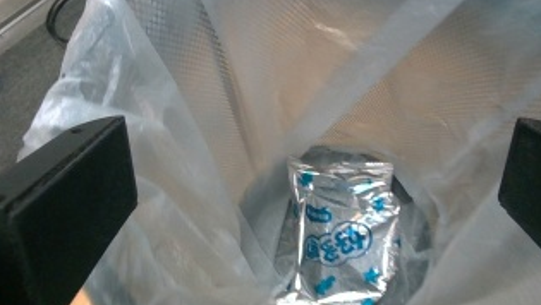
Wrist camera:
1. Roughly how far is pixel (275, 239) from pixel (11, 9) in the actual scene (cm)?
About 166.3 cm, straight-line.
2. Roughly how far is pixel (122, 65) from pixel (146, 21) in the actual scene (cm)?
About 3.5 cm, straight-line.
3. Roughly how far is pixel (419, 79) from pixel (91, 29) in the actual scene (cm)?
About 21.6 cm, straight-line.
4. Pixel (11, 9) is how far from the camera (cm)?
Its depth is about 150.1 cm.
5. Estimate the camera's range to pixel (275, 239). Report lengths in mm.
It's roughly 364 mm from the lens.
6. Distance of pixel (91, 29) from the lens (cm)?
That's 14.5 cm.
